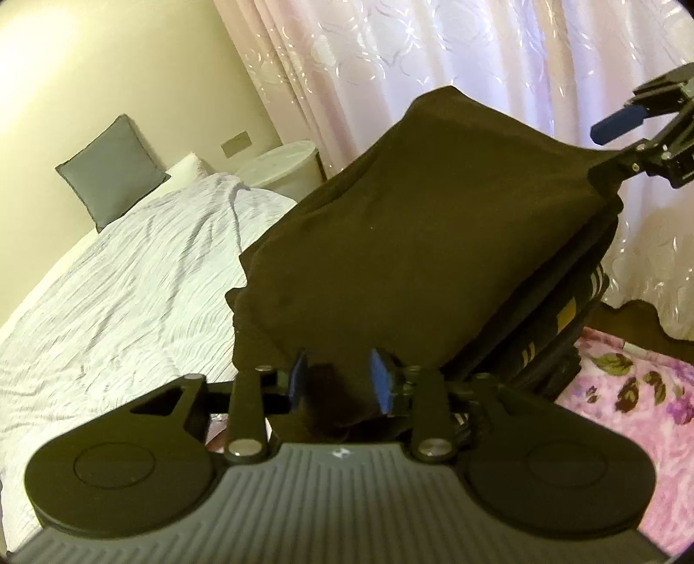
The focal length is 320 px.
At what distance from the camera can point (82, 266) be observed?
90.0 centimetres

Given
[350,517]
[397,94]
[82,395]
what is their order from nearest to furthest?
1. [350,517]
2. [82,395]
3. [397,94]

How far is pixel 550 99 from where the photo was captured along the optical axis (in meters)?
0.640

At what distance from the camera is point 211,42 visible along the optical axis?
1.114 metres

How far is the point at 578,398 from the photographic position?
38.6 cm

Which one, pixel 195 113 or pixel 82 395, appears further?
pixel 195 113

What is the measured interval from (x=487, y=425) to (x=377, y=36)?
116.8 cm

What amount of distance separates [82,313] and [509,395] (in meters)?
1.096

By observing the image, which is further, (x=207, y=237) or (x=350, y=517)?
(x=207, y=237)

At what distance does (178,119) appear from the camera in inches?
46.57

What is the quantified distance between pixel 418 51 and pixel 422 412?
3.584 feet

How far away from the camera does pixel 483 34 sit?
0.654 metres

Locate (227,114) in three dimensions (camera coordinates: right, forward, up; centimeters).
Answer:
(-55.4, 132.9, 77.7)

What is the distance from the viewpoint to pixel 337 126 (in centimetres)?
125.3

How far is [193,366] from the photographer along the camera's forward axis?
0.608 m

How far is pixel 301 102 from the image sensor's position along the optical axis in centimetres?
122.5

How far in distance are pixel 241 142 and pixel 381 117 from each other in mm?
721

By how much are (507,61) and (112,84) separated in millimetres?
1467

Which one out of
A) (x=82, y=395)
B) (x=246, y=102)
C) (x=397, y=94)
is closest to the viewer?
(x=82, y=395)

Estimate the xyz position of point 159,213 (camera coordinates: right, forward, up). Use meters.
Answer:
(-0.658, 1.002, 0.229)

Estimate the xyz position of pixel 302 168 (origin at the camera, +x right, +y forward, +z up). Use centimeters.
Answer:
(-18.0, 131.4, 46.3)

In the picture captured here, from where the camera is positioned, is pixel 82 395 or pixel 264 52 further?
pixel 264 52

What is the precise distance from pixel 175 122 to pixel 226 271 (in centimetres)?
91.5
